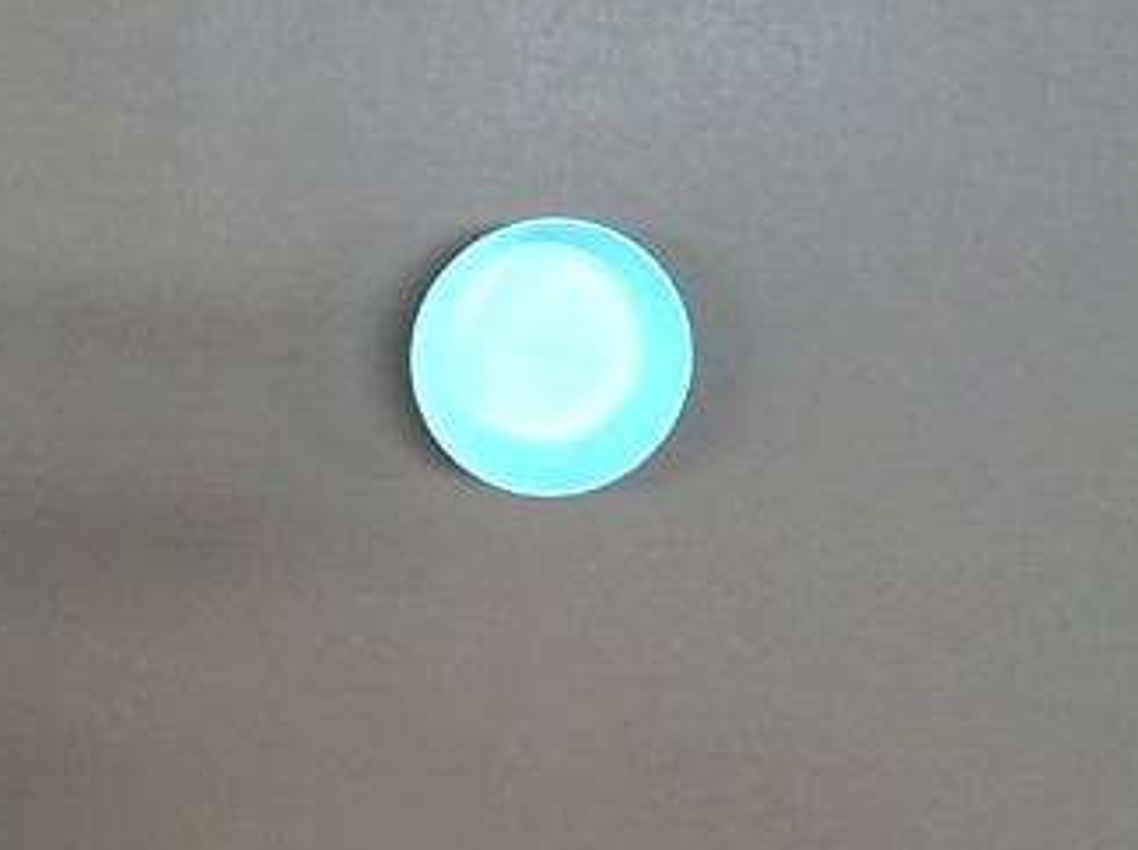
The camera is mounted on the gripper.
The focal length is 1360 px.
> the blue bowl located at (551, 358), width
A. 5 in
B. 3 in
A.
